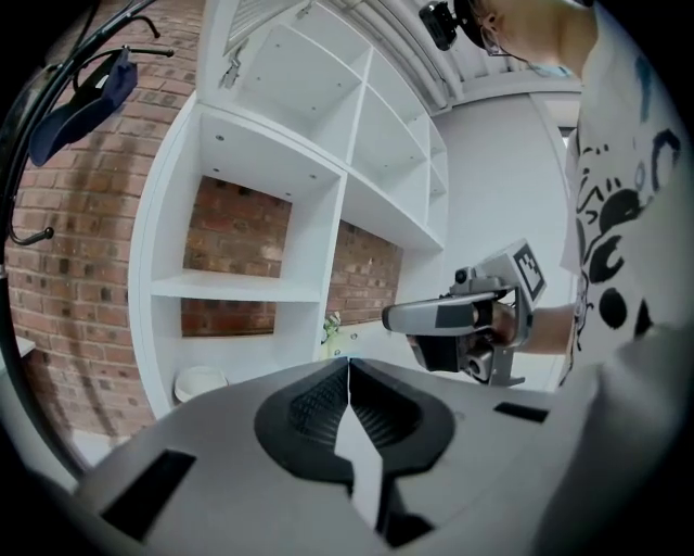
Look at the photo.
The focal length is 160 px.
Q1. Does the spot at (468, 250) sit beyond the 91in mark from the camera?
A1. no

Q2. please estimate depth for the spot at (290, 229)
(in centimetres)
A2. Its depth is about 44.0cm.

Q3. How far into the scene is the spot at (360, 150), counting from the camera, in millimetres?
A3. I'd estimate 596mm.

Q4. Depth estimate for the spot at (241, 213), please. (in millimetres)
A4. It's about 431mm away.

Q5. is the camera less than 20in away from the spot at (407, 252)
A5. no

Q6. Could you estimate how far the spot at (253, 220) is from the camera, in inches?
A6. The spot at (253, 220) sits about 18.1in away.

